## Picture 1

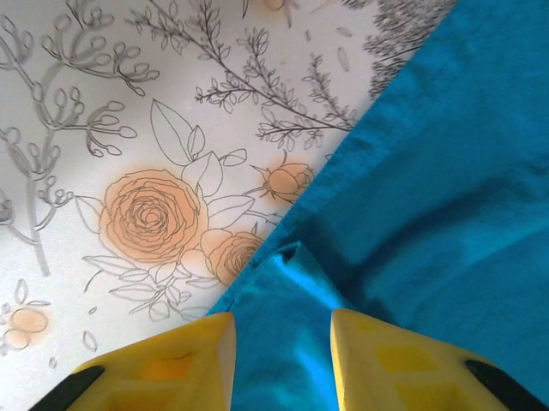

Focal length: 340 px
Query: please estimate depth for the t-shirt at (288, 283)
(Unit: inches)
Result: 5.6 inches
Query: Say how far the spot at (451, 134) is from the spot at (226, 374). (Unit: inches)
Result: 5.0 inches
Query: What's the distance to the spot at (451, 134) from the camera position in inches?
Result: 5.5 inches
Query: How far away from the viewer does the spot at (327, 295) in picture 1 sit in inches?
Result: 5.5 inches
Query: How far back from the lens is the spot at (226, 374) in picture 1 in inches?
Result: 3.2 inches
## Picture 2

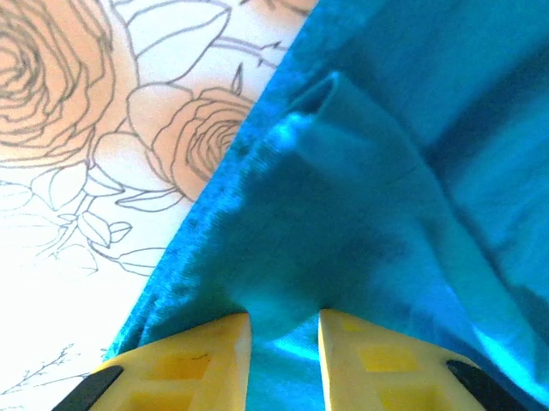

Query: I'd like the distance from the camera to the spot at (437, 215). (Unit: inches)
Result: 3.6 inches
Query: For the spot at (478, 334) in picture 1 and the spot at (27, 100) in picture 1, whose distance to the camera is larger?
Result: the spot at (478, 334) in picture 1
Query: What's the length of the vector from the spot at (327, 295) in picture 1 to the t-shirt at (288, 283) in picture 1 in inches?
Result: 0.7 inches
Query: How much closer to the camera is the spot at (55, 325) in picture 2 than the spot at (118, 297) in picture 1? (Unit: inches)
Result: 2.3 inches
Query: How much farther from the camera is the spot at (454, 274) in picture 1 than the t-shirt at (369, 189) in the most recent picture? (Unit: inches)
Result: 3.1 inches
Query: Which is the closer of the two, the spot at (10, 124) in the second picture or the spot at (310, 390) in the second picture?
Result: the spot at (10, 124) in the second picture
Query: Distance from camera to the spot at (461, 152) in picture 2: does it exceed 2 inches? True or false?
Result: true
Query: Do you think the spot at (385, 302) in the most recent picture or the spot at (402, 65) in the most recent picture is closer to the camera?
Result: the spot at (402, 65) in the most recent picture
